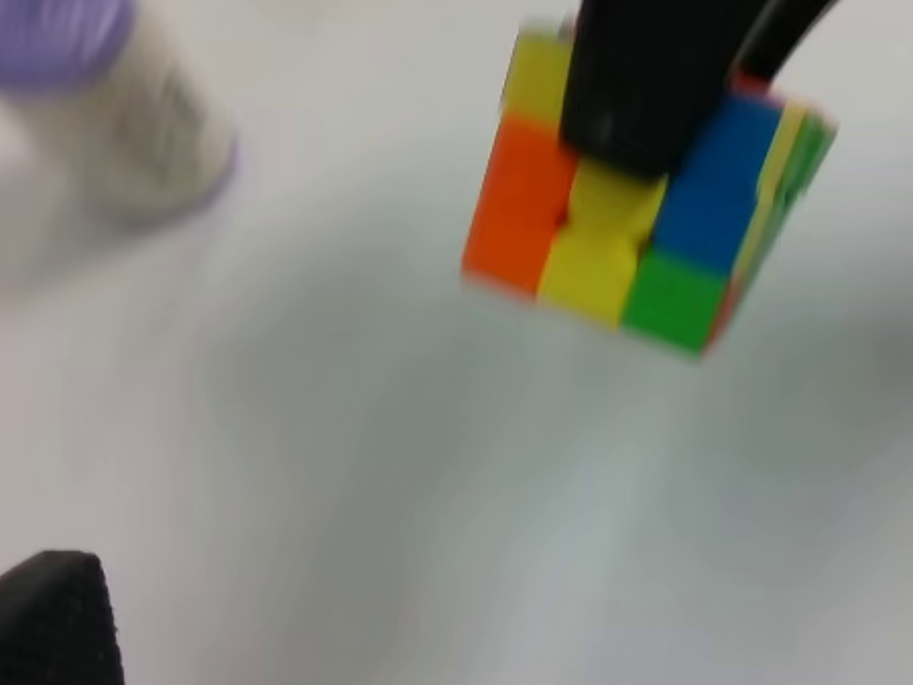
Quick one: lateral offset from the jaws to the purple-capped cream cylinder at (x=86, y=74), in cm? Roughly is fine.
left: 16
